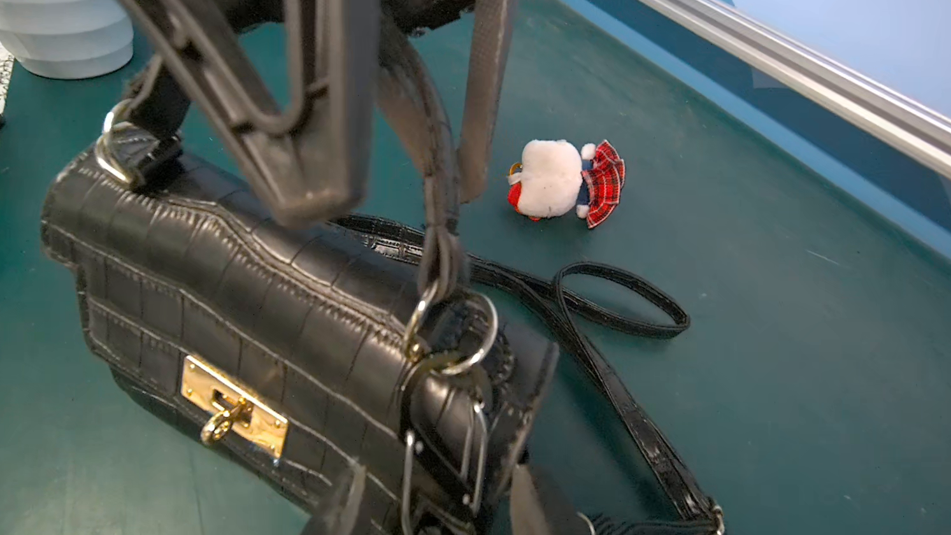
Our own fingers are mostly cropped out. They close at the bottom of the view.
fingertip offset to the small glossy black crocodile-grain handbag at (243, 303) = 0.063 meters to the left, 0.013 meters up and 0.058 meters forward.
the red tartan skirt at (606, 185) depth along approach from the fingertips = 0.268 meters.
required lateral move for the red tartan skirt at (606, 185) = Right.
